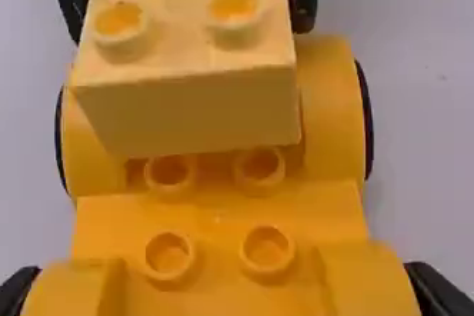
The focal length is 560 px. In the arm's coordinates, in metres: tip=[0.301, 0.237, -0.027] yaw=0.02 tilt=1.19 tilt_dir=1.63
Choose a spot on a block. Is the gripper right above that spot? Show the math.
Block: pixel (183, 67)
Going straight down, the gripper lands at: (231, 297)
Offset right in the image ≈ -0.003 m
Offset up in the image ≈ 0.019 m
Image right, in the arm's axes = (cos(yaw), sin(yaw)) = (cos(0.02), sin(0.02)) = (1.000, 0.020)
Image up, in the arm's axes = (-sin(yaw), cos(yaw)) = (-0.020, 1.000)
Move = offset right × image right + offset up × image up = -0.003 × (1.000, 0.020) + 0.019 × (-0.020, 1.000) = (-0.003, 0.019) m
New position = tip + move = (0.301, 0.237) + (-0.003, 0.019) = (0.298, 0.256) m
Distance to move = √((-0.003)² + 0.019²) = 0.019 m
Lined up (within 0.02 m)? 0.019 < 0.02, so yes
